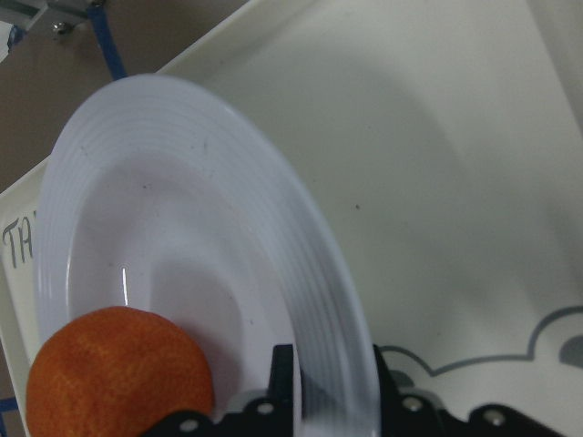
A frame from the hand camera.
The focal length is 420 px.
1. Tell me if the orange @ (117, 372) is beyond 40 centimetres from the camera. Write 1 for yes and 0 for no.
0
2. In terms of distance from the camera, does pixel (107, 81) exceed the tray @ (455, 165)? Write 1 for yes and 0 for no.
1
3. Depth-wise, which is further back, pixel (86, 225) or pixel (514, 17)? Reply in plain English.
Between pixel (514, 17) and pixel (86, 225), the one that lies farther from the camera is pixel (86, 225).
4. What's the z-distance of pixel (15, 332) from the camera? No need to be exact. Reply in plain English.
The z-distance from the camera to pixel (15, 332) is 31 centimetres.
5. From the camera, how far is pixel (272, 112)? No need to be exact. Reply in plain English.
Pixel (272, 112) sits 19 centimetres from the camera.
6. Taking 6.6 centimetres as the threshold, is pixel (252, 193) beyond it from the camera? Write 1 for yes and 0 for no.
1
